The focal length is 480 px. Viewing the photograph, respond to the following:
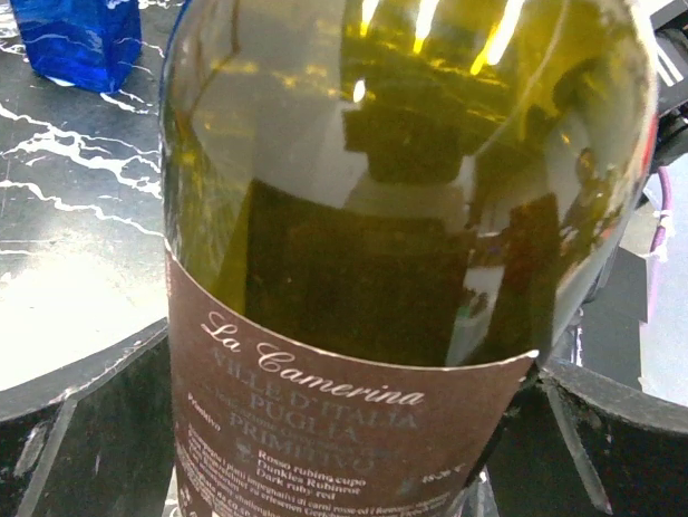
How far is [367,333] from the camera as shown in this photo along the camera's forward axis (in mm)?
64

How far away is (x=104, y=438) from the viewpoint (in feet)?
0.295

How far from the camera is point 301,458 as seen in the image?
0.078 m

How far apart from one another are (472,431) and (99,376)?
0.070 meters

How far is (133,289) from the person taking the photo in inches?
11.03

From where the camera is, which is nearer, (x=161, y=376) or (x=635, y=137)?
(x=635, y=137)

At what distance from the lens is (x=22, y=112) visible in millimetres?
313

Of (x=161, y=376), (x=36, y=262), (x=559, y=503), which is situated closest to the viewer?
(x=559, y=503)

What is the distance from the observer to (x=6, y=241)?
0.271 meters

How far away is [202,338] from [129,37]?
1.078ft

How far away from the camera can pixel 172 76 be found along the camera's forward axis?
0.222ft

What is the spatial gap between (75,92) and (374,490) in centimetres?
35.2

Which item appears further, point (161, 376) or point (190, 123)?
point (161, 376)

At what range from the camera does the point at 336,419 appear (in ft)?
0.235

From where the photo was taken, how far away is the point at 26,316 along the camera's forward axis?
256 millimetres

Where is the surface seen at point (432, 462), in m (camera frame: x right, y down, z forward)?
(0.015, 0.034, 0.080)

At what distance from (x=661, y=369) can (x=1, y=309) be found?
447 mm

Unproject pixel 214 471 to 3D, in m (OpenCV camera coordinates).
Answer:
(-0.024, 0.040, 0.089)

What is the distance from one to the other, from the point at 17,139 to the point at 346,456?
1.073 feet

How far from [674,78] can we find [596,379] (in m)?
0.294

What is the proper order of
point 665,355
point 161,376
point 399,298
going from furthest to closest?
point 665,355 → point 161,376 → point 399,298

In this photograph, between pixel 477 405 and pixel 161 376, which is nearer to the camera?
pixel 477 405

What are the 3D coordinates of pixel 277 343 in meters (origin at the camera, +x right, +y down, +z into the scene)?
(-0.009, 0.012, 0.068)
